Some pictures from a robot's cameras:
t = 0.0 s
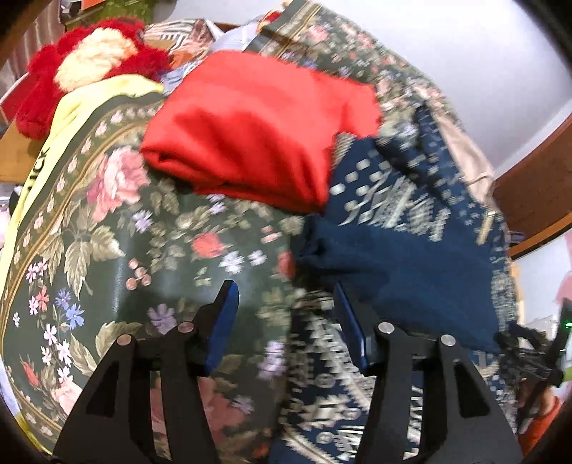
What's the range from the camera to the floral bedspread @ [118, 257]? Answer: In this image, the depth of the floral bedspread @ [118, 257] is roughly 10.3 centimetres.
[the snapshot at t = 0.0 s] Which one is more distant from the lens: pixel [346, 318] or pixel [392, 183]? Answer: Measured from the camera, the farther of pixel [346, 318] and pixel [392, 183] is pixel [392, 183].
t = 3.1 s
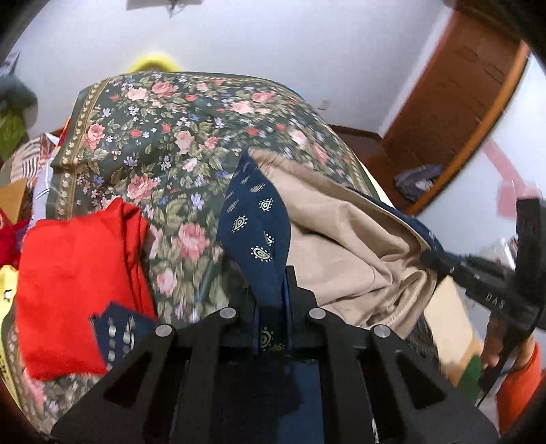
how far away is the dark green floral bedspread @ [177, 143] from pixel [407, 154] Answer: The distance separating pixel [407, 154] and the dark green floral bedspread @ [177, 143] is roughly 199.0 centimetres.
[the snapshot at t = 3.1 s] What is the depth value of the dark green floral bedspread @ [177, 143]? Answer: The range from the camera to the dark green floral bedspread @ [177, 143] is 36.7 centimetres.
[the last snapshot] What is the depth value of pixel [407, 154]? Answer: From where the picture was taken, pixel [407, 154] is about 163.5 centimetres away.
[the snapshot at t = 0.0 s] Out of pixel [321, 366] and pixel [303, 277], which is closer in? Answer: In the depth comparison of pixel [321, 366] and pixel [303, 277], the closer one is pixel [321, 366].
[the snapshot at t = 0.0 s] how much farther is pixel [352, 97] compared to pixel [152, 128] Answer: The camera's distance to pixel [352, 97] is greater than its distance to pixel [152, 128] by 10.5 centimetres.
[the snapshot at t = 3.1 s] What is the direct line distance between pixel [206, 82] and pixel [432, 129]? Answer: The straight-line distance between pixel [206, 82] and pixel [432, 129] is 184.2 centimetres.
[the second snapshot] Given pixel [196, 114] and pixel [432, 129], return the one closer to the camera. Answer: Of pixel [196, 114] and pixel [432, 129], the lower depth value goes to pixel [196, 114].
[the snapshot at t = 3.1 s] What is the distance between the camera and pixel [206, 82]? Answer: The camera is separated from pixel [206, 82] by 46.2 centimetres.
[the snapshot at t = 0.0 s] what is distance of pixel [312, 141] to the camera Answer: The camera's distance to pixel [312, 141] comes out to 16.8 centimetres.
